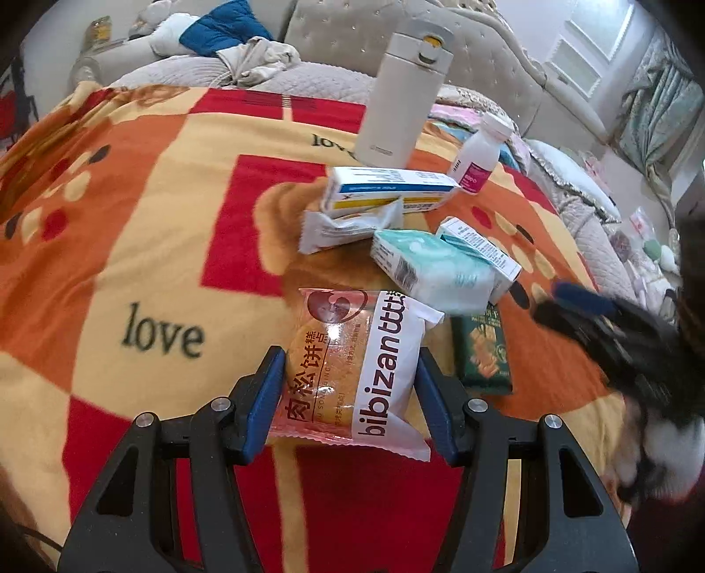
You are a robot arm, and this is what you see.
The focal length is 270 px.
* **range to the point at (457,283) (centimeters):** 13.9
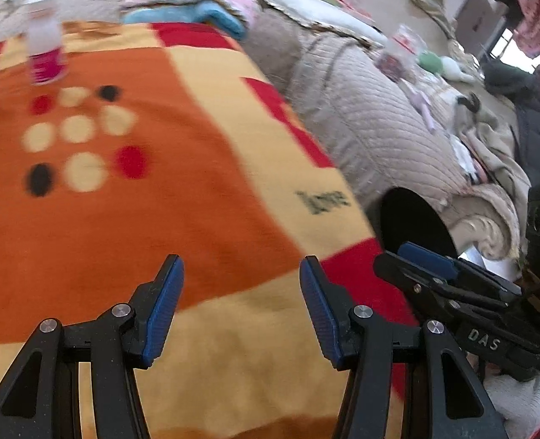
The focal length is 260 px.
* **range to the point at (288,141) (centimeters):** 26.2
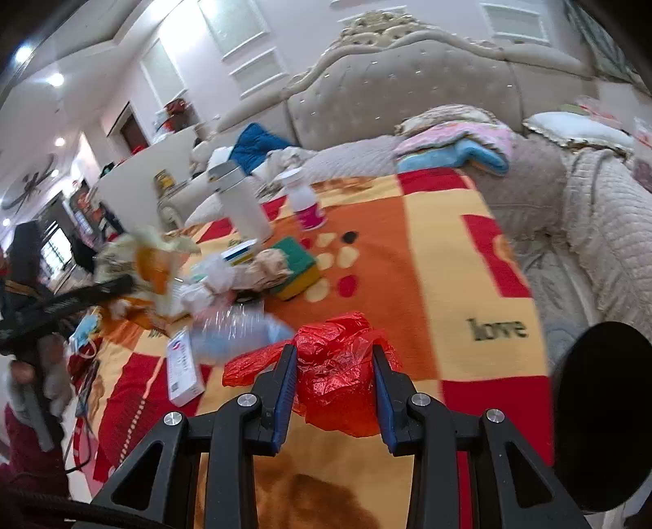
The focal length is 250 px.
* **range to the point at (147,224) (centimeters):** 147.3
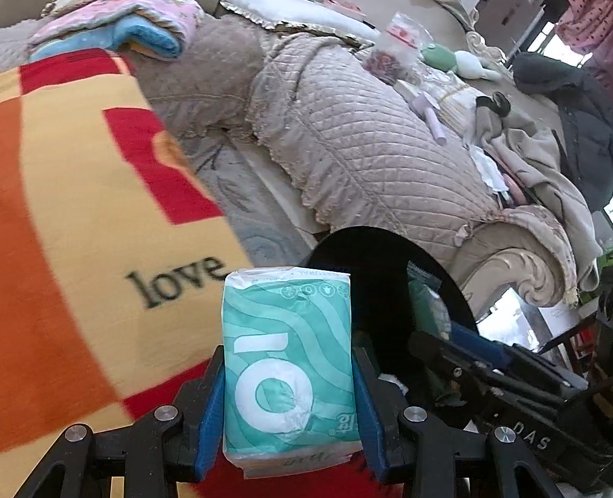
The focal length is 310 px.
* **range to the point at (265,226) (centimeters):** 91.8
